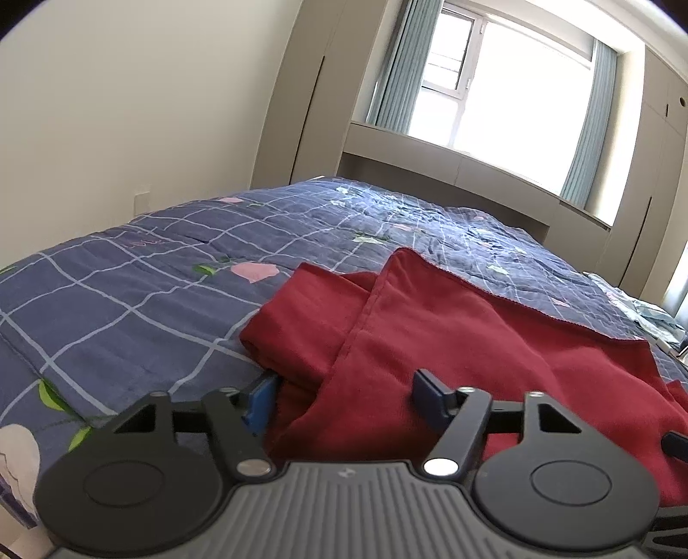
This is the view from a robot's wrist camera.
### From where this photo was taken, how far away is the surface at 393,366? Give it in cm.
17.3 cm

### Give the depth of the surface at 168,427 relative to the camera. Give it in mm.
70 mm

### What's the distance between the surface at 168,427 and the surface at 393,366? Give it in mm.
126 mm

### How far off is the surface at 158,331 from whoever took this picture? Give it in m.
0.171 m

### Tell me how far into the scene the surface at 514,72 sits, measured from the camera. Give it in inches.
72.8 in

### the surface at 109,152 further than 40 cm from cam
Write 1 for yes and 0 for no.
1

